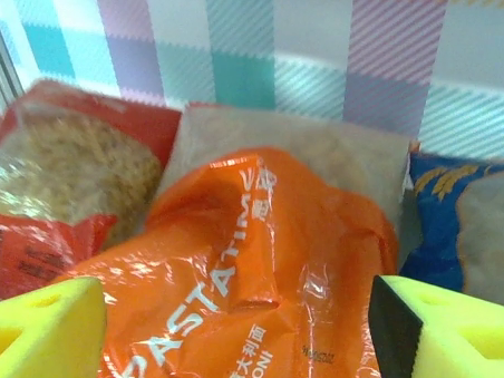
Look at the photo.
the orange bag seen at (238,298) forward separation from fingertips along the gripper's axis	83 millimetres.
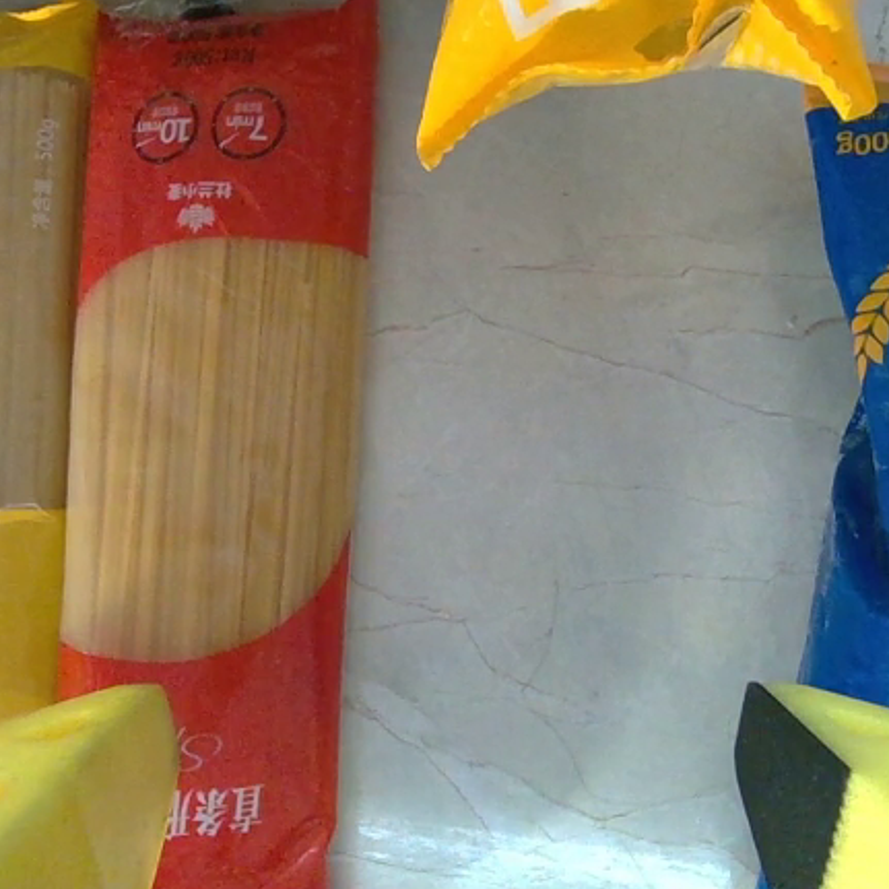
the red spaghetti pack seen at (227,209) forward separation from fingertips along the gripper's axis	151 millimetres.
